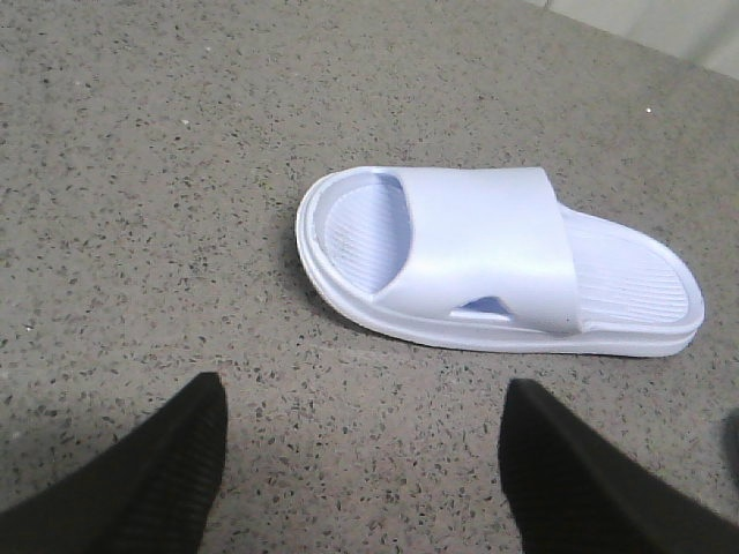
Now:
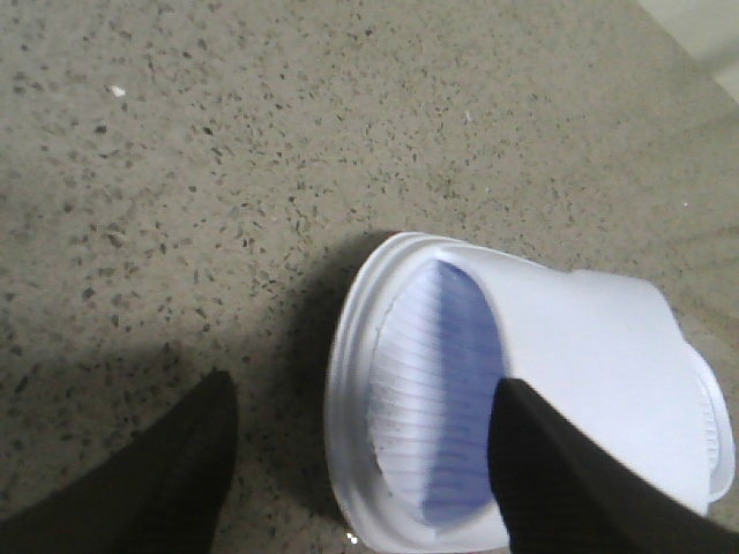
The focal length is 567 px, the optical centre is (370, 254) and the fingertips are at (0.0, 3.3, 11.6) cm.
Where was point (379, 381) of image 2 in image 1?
[332, 228]
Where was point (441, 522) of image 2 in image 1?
[377, 290]
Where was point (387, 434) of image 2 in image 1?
[342, 255]
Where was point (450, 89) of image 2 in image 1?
[403, 101]
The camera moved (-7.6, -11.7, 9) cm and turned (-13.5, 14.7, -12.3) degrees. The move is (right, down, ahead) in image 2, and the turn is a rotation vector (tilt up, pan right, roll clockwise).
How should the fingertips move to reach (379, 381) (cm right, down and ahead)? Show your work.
Match in image 1: (332, 228)
Lens distortion: small
With the camera's turn undone = (332, 228) rotated by (13.5, -14.7, 12.3) degrees = (198, 60)
Parallax in y = 60 - 381 = -321 px
Pixels from centre = 60 - 254 = -194 px
Depth = (focal length * move down - pixels from centre * move ahead) / parallax = (567 * (-11.7) - (-194) * 9) / (-321) = (-6633.9 - (-1746)) / (-321) = -4887.9 / (-321) = 15.2 cm
Right of the camera = (x - centre x) * depth / focal length = (379 - 370) * 15.2 / 567 = 0.2 cm
Down from the camera = (y - centre y) * depth / focal length = (381 - 254) * 15.2 / 567 = 3.4 cm
Offset = (right, down, depth) - fingertips = (0.2, 3.4, 15.2) - (0.0, 3.3, 11.6) = (0.2, 0.1, 3.6) cm
Is that point where the fingertips would close? no
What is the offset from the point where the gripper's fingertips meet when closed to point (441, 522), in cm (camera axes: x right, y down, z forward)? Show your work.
Match in image 1: (377, 290)
Lens distortion: small
With the camera's turn undone = (377, 290) rotated by (13.5, -14.7, 12.3) degrees = (235, 139)
Parallax in y = 139 - 522 = -383 px
Pixels from centre = 139 - 254 = -115 px
Depth = (focal length * move down - pixels from centre * move ahead) / parallax = (567 * (-11.7) - (-115) * 9) / (-383) = (-6633.9 - (-1035)) / (-383) = -5598.9 / (-383) = 14.6 cm
Right of the camera = (x - centre x) * depth / focal length = (441 - 370) * 14.6 / 567 = 1.8 cm
Down from the camera = (y - centre y) * depth / focal length = (522 - 254) * 14.6 / 567 = 6.9 cm
Offset = (right, down, depth) - fingertips = (1.8, 6.9, 14.6) - (0.0, 3.3, 11.6) = (1.8, 3.6, 3.0) cm
Is that point where the fingertips would close? no
